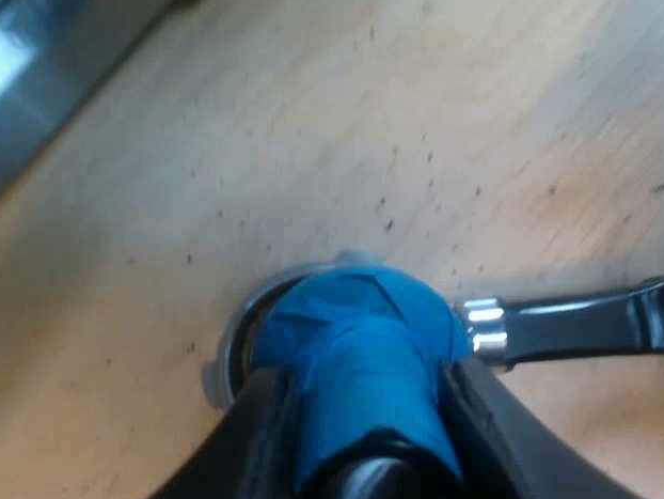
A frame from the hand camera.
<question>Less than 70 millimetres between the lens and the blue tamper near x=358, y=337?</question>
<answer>no</answer>
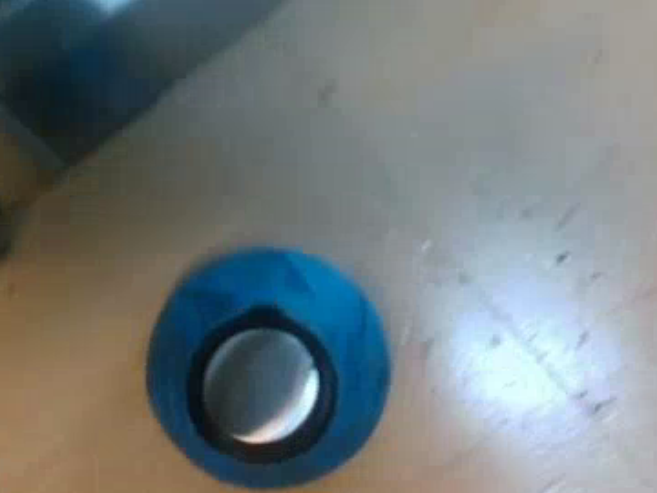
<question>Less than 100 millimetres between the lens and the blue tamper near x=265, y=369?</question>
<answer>no</answer>
